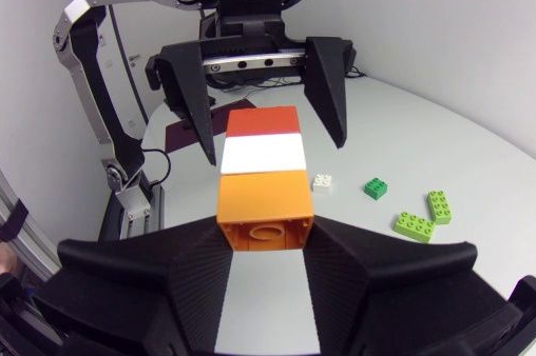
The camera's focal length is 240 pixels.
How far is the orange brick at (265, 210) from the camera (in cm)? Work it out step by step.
Actual size ≈ 3.0 cm
Edges: (217, 214), (312, 208)
Size in pixels = √((312 − 217)² + (214 − 208)²) = 95 px
Distance from the camera = focal length × actual size / size in pixels = 240 × 3.0 / 95 = 7.6 cm
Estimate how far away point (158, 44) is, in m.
2.28
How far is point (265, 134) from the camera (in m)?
0.10
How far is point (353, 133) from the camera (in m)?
0.60
